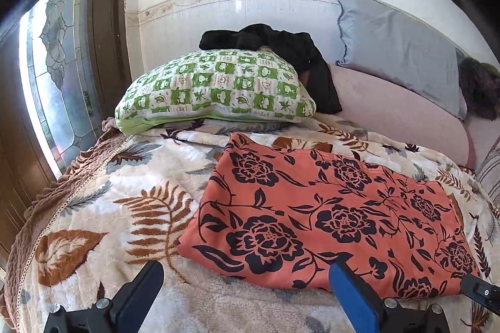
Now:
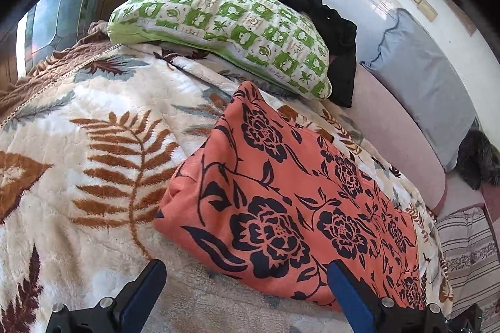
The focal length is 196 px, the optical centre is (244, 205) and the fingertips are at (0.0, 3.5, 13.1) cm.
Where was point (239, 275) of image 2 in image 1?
[241, 274]
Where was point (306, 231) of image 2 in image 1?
[302, 232]
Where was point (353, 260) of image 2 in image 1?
[357, 244]
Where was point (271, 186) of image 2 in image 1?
[263, 206]
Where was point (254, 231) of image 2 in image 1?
[247, 240]
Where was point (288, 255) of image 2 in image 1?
[279, 251]
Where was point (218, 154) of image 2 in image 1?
[209, 195]
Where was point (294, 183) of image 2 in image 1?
[288, 198]
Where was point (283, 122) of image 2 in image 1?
[275, 153]
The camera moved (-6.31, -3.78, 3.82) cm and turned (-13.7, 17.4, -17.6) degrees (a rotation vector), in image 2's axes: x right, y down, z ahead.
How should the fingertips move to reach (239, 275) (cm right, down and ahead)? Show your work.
Same point in image 1: (241, 274)
Lens distortion: small
With the camera's turn undone = (241, 274) rotated by (13.7, -17.4, 17.6) degrees = (167, 214)
Disparity in x = 167 − 239 = -72 px
Pixels from centre = 167 − 244 = -77 px
Depth = (focal length × move right − pixels from centre × move ahead) ÷ disparity = (196 × (-6.31) − (-77) × 3.82) ÷ (-72) = (-1236.76 − (-294.14)) ÷ (-72) = -942.62 ÷ (-72) = 13.1 cm
Right of the camera ≈ -0.4 cm
Down from the camera ≈ 4.9 cm
From the fingertips = (right, down, depth) − fingertips = (-0.4, 4.9, 13.1) − (0.0, 3.5, 13.1) = (-0.4, 1.4, 0.0) cm
Is that point where the fingertips would close? maybe
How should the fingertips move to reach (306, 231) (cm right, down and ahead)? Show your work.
Same point in image 1: (302, 232)
Lens distortion: small
With the camera's turn undone = (302, 232) rotated by (13.7, -17.4, 17.6) degrees = (238, 192)
Disparity in x = 238 − 306 = -68 px
Pixels from centre = 238 − 244 = -6 px
Depth = (focal length × move right − pixels from centre × move ahead) ÷ disparity = (196 × (-6.31) − (-6) × 3.82) ÷ (-68) = (-1236.76 − (-22.92)) ÷ (-68) = -1213.84 ÷ (-68) = 17.9 cm
Right of the camera ≈ 5.8 cm
Down from the camera ≈ 2.5 cm
From the fingertips = (right, down, depth) − fingertips = (5.8, 2.5, 17.9) − (0.0, 3.5, 13.1) = (5.8, -1.0, 4.8) cm
Is that point where the fingertips would close? no
